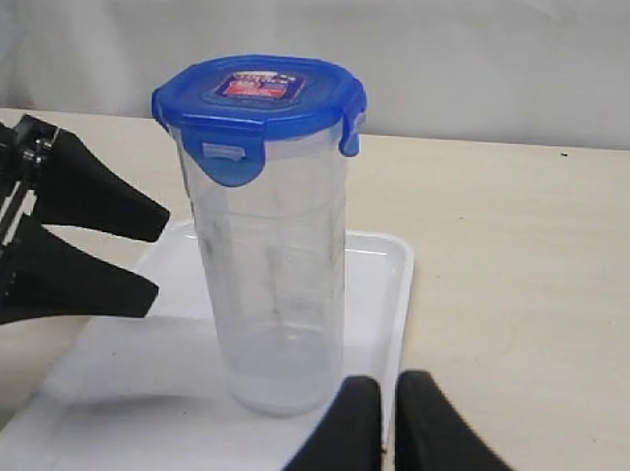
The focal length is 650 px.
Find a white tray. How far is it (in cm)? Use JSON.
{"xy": [130, 433], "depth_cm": 35.6}
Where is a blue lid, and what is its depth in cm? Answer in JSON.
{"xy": [238, 103], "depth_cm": 26.6}
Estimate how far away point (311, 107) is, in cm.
26.6
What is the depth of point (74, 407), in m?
0.371
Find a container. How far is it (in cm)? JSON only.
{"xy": [264, 127], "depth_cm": 25.3}
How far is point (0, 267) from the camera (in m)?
0.267
